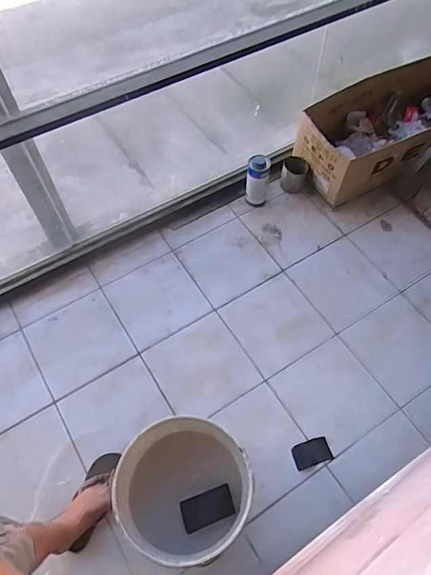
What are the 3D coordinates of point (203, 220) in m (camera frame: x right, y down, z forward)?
(-0.049, -0.276, 1.748)

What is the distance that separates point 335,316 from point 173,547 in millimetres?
898

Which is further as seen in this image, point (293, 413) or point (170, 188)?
point (170, 188)

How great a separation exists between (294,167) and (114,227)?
786 mm

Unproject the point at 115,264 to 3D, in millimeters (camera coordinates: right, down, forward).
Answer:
(-396, -90, 1693)

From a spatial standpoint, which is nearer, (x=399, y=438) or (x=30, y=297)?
(x=399, y=438)

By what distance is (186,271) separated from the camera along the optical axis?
1.632 meters

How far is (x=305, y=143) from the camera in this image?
1.658 meters

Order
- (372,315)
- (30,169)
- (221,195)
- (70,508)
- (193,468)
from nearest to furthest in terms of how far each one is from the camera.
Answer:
(193,468)
(70,508)
(30,169)
(372,315)
(221,195)

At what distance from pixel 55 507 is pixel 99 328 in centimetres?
57.6

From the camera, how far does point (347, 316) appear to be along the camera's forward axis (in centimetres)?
152.5

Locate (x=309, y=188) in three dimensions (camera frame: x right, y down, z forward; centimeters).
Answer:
(38.7, -40.7, 176.3)

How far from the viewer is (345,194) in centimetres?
169.4

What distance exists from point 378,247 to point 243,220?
1.769ft

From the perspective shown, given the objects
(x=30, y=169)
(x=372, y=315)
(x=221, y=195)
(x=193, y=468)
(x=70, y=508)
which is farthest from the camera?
(x=221, y=195)

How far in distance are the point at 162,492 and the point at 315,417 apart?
54.8 centimetres

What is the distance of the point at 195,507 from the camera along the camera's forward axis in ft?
3.375

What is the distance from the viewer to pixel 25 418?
137.3cm

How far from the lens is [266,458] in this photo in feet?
4.275

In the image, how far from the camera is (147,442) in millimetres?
1047

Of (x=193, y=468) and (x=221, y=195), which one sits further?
(x=221, y=195)

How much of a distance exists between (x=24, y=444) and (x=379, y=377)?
1.156 metres

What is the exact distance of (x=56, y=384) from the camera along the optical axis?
1.433 meters
